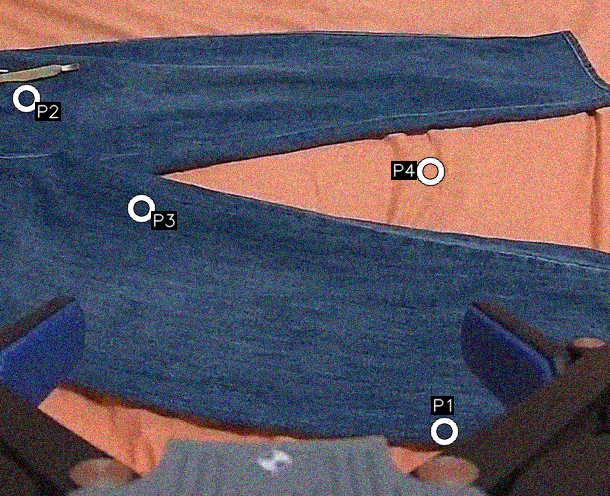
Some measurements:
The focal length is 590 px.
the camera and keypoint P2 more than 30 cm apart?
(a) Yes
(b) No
(a) Yes
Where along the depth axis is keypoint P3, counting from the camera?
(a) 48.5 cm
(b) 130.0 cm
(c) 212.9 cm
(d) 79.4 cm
(a) 48.5 cm
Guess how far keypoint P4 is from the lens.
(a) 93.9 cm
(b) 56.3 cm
(b) 56.3 cm
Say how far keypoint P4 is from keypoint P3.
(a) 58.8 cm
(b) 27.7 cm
(b) 27.7 cm
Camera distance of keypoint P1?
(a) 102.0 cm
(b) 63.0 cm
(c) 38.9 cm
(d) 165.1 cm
(c) 38.9 cm
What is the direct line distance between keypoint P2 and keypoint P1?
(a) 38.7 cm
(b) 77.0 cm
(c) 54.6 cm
(c) 54.6 cm
